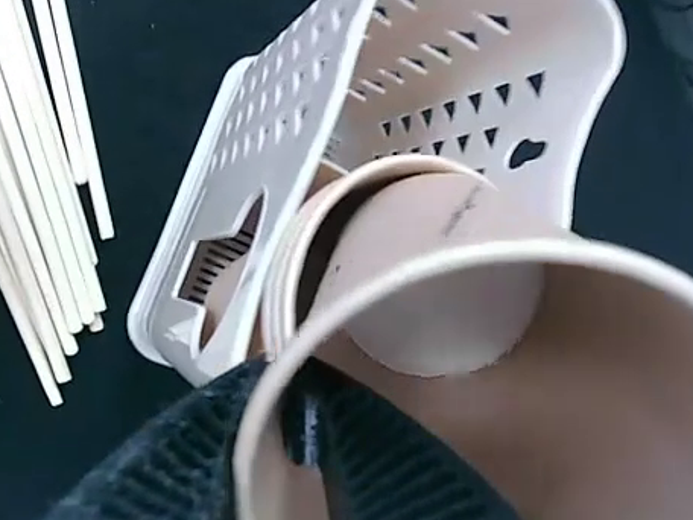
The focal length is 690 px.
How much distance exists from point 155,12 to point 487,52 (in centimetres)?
15.5

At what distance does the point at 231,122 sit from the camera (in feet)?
0.91

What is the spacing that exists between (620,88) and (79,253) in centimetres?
29.9

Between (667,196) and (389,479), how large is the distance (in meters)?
0.36

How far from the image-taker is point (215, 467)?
0.329 ft

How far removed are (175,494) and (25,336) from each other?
8.25 inches

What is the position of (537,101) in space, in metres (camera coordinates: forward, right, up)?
(0.205, 0.056, 0.047)

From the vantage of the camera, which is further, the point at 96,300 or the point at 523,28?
the point at 96,300

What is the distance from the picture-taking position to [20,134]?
27.6 cm

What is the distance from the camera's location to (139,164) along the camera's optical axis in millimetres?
296

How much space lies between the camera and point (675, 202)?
0.41 meters

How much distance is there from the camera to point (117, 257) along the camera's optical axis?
29.1 centimetres

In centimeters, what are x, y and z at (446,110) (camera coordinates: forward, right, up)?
(24.6, 3.5, 5.3)

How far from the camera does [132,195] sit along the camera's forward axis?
294 millimetres

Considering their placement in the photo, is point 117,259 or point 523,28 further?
point 117,259

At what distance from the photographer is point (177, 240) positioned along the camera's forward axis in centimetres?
29.2

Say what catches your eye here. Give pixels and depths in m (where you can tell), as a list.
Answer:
- basket (471, 63): 0.229 m
- paper cup (591, 428)

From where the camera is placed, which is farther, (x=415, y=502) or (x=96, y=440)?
(x=96, y=440)
